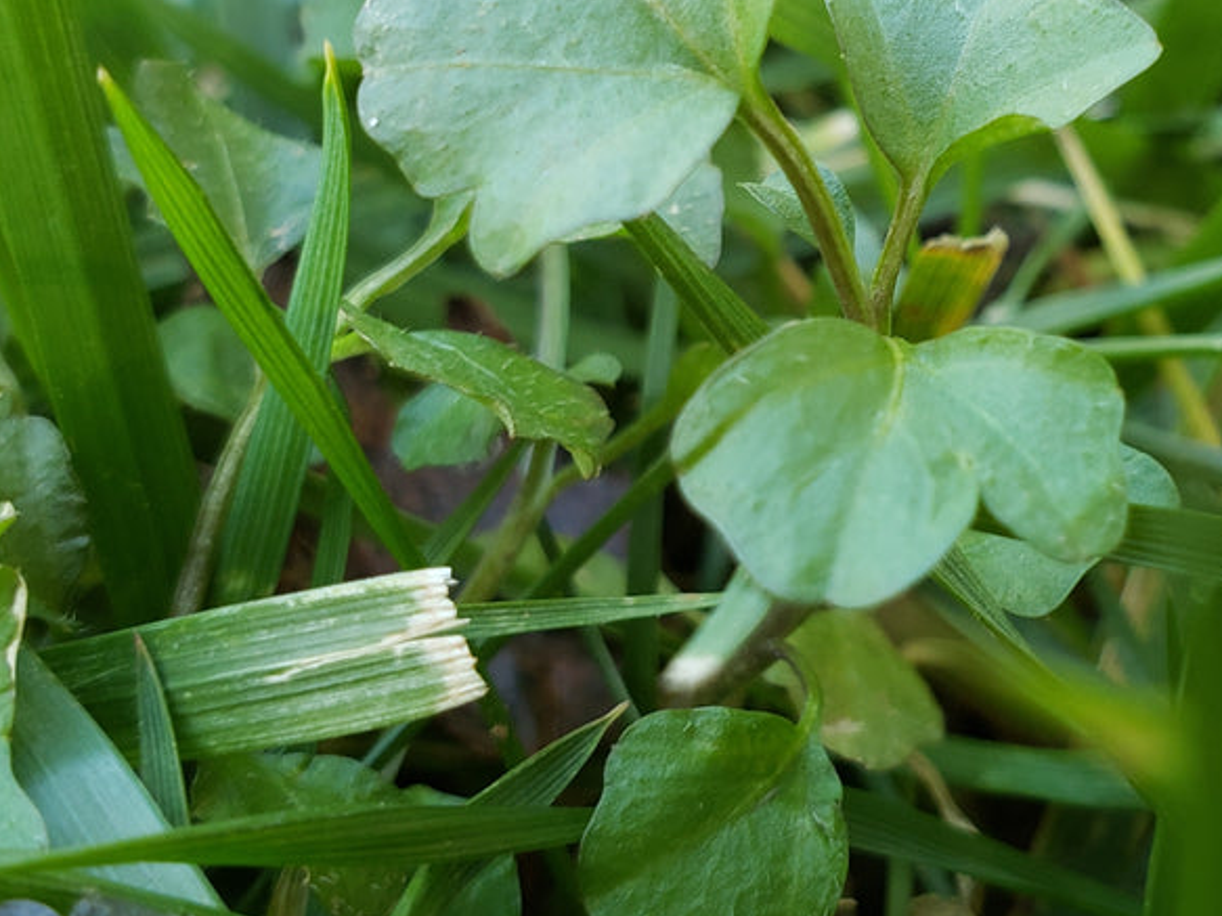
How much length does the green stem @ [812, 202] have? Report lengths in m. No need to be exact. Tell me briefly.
Around 0.01 meters long.
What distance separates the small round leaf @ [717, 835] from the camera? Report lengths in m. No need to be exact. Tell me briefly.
Its depth is about 0.09 meters.
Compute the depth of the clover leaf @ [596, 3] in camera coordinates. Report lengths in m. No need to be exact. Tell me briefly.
Around 0.08 meters.
